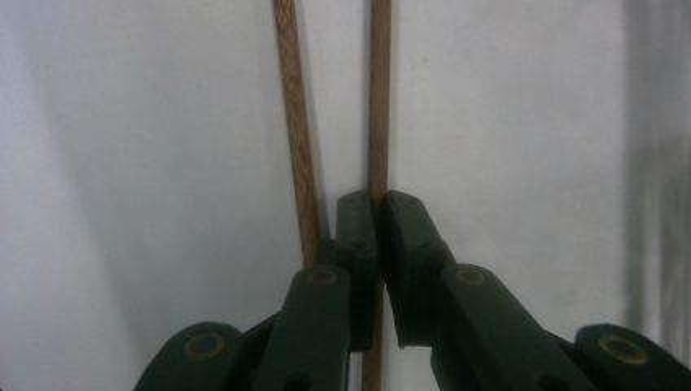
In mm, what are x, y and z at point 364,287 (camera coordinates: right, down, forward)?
(4, 19, 72)

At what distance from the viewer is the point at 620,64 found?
10.5 centimetres

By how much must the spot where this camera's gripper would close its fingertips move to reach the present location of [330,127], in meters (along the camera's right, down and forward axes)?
(-0.013, -0.027, -0.007)

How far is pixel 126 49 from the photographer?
0.099m

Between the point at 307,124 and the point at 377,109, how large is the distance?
0.069ft

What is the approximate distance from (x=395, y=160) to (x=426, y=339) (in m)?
0.053

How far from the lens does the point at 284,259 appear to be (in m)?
0.114

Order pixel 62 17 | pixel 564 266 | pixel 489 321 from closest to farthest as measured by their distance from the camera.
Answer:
pixel 489 321, pixel 62 17, pixel 564 266

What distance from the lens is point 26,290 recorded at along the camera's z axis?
0.113 m

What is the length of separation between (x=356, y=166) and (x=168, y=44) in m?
0.064

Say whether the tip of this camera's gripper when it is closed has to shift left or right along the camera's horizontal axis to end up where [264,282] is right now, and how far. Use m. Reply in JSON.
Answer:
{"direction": "left", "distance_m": 0.035}

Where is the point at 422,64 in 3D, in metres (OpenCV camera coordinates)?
(0.023, -0.038, 0.103)

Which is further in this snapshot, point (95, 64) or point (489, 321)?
point (95, 64)

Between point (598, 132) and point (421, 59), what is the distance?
60 millimetres

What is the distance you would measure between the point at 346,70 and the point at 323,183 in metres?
0.034

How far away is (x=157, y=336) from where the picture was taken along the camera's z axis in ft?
0.387

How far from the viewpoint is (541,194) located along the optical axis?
11.2 cm

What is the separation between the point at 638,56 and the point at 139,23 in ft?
0.474

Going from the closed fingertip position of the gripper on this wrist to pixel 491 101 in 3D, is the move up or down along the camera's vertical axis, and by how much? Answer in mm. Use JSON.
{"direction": "up", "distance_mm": 35}

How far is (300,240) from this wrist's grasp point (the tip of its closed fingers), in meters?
0.024

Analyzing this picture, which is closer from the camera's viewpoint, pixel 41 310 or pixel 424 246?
pixel 424 246

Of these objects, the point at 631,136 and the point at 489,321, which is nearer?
the point at 489,321

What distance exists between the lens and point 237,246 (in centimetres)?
11.2

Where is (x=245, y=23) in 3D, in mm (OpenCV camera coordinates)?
(-28, -48, 99)

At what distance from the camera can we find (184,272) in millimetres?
113

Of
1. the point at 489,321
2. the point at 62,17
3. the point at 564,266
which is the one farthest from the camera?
the point at 564,266

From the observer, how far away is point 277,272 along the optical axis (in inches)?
4.51
